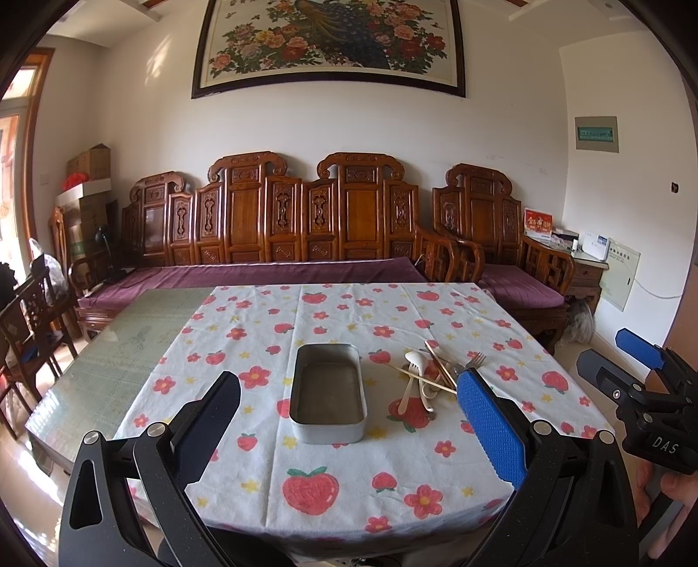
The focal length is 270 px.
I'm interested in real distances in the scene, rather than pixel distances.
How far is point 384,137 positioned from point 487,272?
40.17 inches

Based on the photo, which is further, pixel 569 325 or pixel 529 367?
pixel 569 325

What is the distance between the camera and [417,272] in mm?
1380

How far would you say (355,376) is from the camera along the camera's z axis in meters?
0.539

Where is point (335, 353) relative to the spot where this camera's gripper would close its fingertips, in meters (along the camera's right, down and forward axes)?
(-0.027, 0.085, 0.428)

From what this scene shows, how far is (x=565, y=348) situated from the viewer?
1372 mm

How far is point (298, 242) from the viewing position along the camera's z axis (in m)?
1.548

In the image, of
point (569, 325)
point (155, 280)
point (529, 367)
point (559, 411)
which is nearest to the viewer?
point (559, 411)

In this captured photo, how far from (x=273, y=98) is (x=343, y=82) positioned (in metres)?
0.443

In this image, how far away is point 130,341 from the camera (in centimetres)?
58.6

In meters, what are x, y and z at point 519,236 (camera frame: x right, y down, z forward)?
(1.210, -0.426, 1.586)

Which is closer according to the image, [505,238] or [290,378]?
[290,378]

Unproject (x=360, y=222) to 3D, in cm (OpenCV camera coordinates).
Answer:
(7.4, -43.9, 154.9)

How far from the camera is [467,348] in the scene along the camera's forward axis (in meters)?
0.623

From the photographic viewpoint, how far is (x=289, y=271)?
4.564 feet

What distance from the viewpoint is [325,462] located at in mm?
355

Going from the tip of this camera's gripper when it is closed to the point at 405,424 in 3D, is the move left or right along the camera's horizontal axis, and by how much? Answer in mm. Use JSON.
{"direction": "right", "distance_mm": 100}

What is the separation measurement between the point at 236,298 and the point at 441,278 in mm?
891

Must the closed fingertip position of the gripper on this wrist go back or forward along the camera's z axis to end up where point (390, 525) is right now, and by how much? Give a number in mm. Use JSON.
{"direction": "forward", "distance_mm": 125}

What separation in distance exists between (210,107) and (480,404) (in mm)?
1971

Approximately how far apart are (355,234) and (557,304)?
1.234 m

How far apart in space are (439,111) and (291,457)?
188.9cm

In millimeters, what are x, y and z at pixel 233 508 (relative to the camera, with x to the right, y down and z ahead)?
(-160, 296, 261)

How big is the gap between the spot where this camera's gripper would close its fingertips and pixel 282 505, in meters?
0.308

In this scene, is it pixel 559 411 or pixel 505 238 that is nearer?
pixel 559 411

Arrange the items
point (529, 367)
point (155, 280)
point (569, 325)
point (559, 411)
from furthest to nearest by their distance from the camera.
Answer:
1. point (569, 325)
2. point (155, 280)
3. point (529, 367)
4. point (559, 411)

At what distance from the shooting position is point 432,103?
133.5cm
